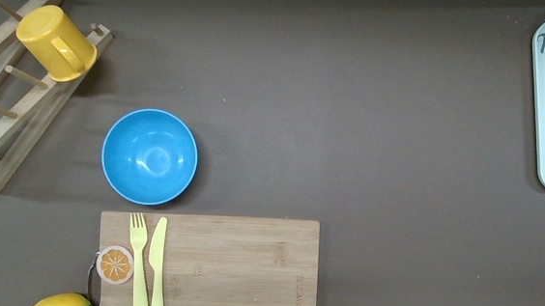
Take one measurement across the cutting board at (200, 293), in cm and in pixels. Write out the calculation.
True size ≈ 32.1 cm
Edges: (101, 289), (315, 299)
Size in pixels = sqrt((315 - 101)^2 + (299 - 289)^2) = 214 px
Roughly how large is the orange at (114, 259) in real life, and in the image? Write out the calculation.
True size ≈ 5.6 cm
Edges: (114, 245), (114, 283)
Size in pixels = 283 - 245 = 38 px
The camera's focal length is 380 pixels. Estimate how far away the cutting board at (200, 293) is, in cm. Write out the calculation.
Distance from the camera = focal length * true size / size in pixels = 380 * 32.1 / 214 = 57.0 cm
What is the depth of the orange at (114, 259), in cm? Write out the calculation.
Distance from the camera = focal length * true size / size in pixels = 380 * 5.6 / 38 = 56.0 cm
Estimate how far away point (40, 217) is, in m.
0.575
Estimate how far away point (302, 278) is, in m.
0.563
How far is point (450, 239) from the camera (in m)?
0.574
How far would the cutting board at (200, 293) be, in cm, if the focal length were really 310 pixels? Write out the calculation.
Distance from the camera = focal length * true size / size in pixels = 310 * 32.1 / 214 = 46.5 cm
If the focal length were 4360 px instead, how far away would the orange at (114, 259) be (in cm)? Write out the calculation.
Distance from the camera = focal length * true size / size in pixels = 4360 * 5.6 / 38 = 642.5 cm
